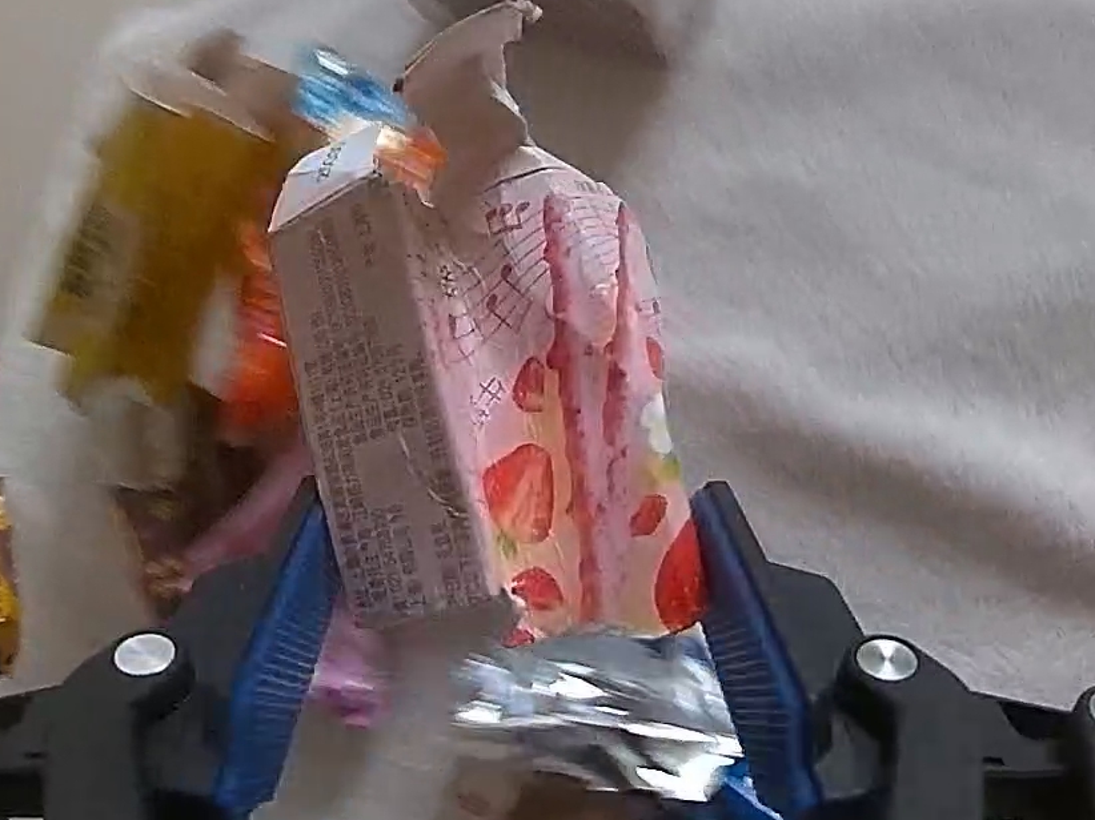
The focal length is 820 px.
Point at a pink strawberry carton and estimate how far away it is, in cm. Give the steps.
Position in the image: (478, 360)
Edges: (295, 371), (658, 302)
Span in pixels = sqrt((658 - 295)^2 + (371 - 302)^2) = 369 px
Real span ≈ 5.1 cm
Depth = focal length * real span / span in pixels = 820 * 5.1 / 369 = 11.3 cm
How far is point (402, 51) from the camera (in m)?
0.315
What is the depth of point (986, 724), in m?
0.067
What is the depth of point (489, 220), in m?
0.108
